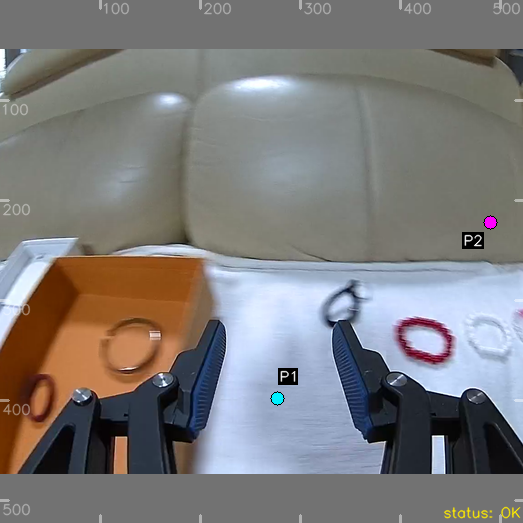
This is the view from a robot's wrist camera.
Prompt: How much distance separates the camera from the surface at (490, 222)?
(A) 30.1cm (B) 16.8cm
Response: (A) 30.1cm

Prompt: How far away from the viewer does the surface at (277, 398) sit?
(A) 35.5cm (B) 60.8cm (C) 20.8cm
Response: (C) 20.8cm

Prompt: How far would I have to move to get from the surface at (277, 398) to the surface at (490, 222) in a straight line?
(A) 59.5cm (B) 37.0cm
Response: (B) 37.0cm

